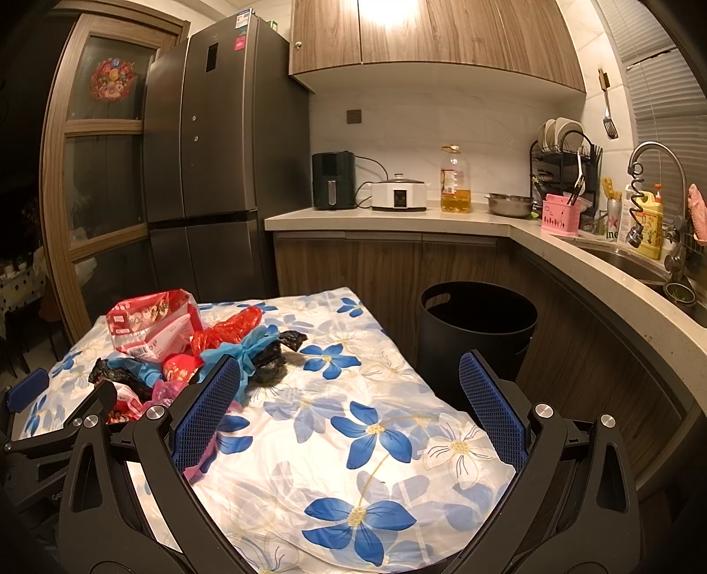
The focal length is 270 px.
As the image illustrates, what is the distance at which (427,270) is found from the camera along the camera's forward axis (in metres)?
1.010

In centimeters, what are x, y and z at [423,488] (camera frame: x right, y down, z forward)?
(7.6, 21.3, 20.7)

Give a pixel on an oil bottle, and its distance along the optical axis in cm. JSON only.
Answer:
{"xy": [455, 181], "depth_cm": 116.8}

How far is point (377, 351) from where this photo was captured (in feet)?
1.519

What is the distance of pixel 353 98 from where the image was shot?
4.328 ft

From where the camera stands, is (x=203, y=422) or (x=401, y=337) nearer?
(x=203, y=422)

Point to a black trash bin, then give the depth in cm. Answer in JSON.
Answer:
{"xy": [477, 322], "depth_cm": 55.1}

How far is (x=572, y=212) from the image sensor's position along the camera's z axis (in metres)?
0.675

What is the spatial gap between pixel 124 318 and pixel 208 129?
35.94 inches

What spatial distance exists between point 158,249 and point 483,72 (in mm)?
1866

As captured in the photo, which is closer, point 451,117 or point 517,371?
point 517,371

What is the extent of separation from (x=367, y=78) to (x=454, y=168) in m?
0.672

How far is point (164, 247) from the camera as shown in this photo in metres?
1.124

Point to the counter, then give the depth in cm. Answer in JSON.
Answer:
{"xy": [398, 217], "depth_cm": 98.6}

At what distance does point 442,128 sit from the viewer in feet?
4.180

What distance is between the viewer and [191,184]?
964 millimetres

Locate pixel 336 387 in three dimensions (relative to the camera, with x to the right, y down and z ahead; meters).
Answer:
(-0.020, 0.150, 0.356)

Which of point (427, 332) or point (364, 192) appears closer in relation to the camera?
point (427, 332)

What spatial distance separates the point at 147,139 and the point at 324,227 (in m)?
1.086

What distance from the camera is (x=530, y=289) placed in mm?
715
